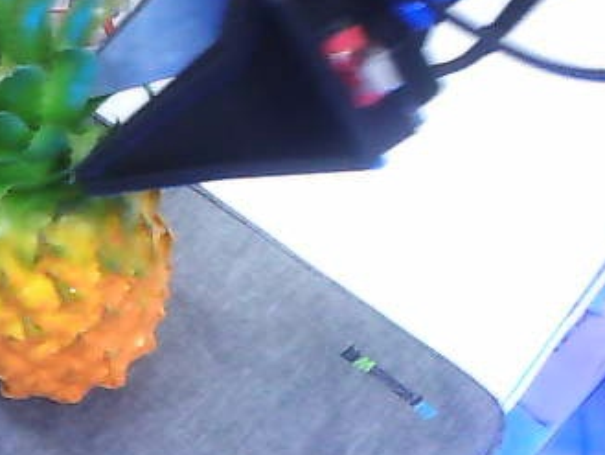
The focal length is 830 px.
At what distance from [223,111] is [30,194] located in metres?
0.098

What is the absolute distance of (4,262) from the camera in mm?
291

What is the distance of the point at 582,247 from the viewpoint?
49.7cm

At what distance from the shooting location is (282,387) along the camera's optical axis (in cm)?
39.7

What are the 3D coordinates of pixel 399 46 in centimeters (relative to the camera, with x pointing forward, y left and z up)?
(20.5, -2.4, 4.5)

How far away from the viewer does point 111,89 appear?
284mm

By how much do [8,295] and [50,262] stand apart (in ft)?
0.067

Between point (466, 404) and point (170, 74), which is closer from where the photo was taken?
point (170, 74)

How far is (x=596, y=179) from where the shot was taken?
52.9 cm

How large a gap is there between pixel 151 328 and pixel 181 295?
57 millimetres

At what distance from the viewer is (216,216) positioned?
458 mm

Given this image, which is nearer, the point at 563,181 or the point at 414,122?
the point at 414,122

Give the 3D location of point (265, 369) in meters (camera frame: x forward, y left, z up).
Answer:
(0.403, 0.018, -0.067)

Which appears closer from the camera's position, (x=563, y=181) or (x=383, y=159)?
(x=383, y=159)

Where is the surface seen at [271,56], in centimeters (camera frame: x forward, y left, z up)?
(21.8, 0.8, 4.5)

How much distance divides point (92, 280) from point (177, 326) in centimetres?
10.6

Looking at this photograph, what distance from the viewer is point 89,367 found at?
349mm

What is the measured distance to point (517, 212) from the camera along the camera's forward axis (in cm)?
50.8

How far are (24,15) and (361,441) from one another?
0.233 m

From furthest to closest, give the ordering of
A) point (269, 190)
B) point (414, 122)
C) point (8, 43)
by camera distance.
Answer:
point (269, 190) > point (8, 43) > point (414, 122)

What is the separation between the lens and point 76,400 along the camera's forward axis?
1.222 feet

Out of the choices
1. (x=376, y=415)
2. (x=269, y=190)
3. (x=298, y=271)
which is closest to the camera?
(x=376, y=415)
